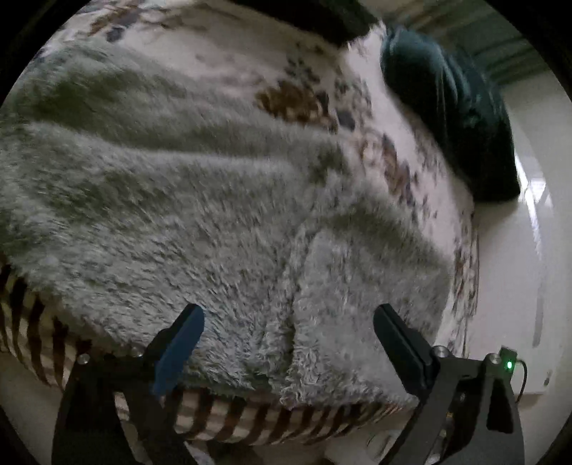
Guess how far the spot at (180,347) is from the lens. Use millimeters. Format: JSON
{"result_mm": 76}
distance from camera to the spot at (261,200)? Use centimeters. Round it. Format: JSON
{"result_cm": 19}
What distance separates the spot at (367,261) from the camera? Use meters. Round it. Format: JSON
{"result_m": 0.24}
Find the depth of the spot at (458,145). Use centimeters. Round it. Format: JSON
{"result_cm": 48}
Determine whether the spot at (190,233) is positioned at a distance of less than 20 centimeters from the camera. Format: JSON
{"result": true}
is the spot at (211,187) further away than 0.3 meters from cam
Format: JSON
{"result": false}
